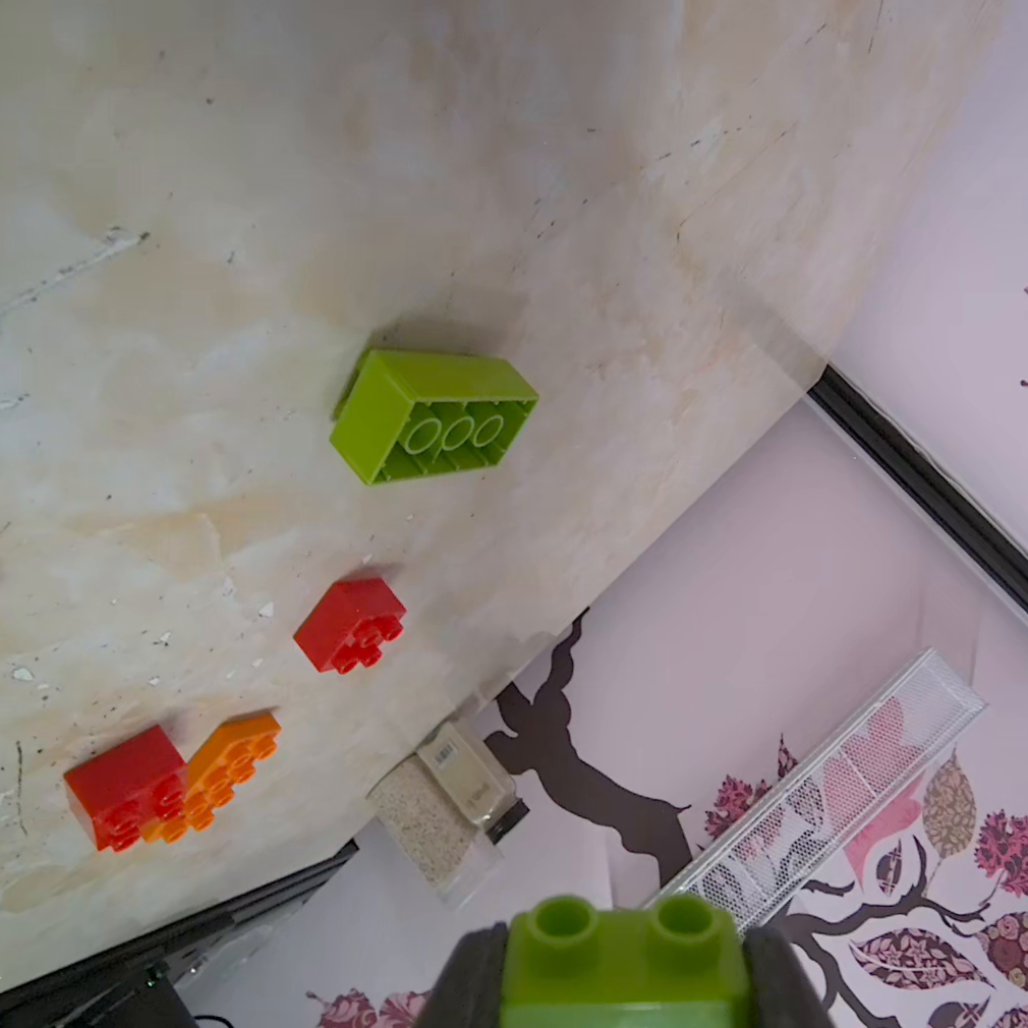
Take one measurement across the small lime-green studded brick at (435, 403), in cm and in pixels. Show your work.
Real span: about 3.6 cm
Endpoints: (430, 474), (439, 354)
Apparent span = sqrt((439 - 430)^2 + (474 - 354)^2) = 120 px
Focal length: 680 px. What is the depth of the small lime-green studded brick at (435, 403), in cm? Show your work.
Distance = focal length * real span / apparent span = 680 * 3.6 / 120 = 20.4 cm
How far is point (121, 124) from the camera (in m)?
0.11
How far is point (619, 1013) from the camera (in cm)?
8.0
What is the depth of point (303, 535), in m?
0.24
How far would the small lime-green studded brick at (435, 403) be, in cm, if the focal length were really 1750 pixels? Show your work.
Distance = focal length * real span / apparent span = 1750 * 3.6 / 120 = 52.5 cm
